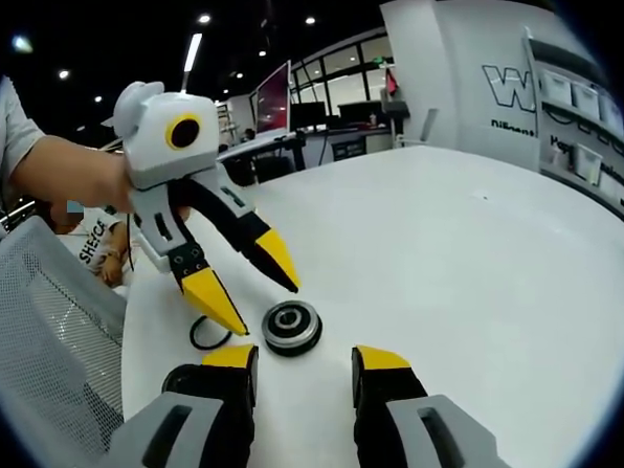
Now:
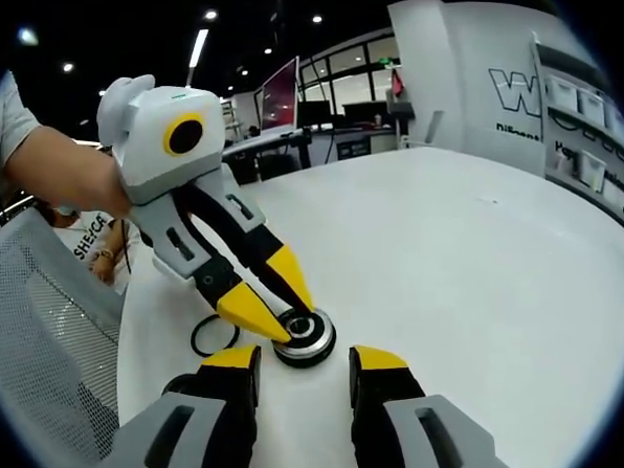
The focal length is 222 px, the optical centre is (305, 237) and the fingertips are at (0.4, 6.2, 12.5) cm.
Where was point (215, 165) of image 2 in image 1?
[210, 164]
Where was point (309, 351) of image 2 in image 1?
[297, 341]
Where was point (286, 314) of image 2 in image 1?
[276, 308]
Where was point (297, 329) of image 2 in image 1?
[286, 320]
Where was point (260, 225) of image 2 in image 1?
[250, 212]
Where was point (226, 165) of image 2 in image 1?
[222, 165]
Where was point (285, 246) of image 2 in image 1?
[273, 230]
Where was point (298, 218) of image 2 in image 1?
[293, 218]
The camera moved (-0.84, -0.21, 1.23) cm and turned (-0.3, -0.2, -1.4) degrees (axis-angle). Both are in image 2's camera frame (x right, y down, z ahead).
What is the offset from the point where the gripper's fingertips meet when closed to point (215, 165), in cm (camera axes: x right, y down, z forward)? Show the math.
Same point in image 1: (210, 164)
Lens distortion: too large to triangulate
Depth ≈ 14.7 cm
Right of the camera ≈ -6.6 cm
Down from the camera ≈ -5.2 cm
Offset = (right, down, depth) − fingertips = (-6.6, -5.2, 14.7) − (0.4, 6.2, 12.5) = (-7.0, -11.4, 2.2) cm
Between the fingers? no
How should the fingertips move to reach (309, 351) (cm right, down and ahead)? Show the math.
Same point in image 1: (297, 341)
Lens distortion: too large to triangulate
Depth ≈ 12.0 cm
Right of the camera ≈ 0.3 cm
Down from the camera ≈ 6.8 cm
Offset = (right, down, depth) − fingertips = (0.3, 6.8, 12.0) − (0.4, 6.2, 12.5) = (-0.1, 0.6, -0.5) cm
Between the fingers? yes
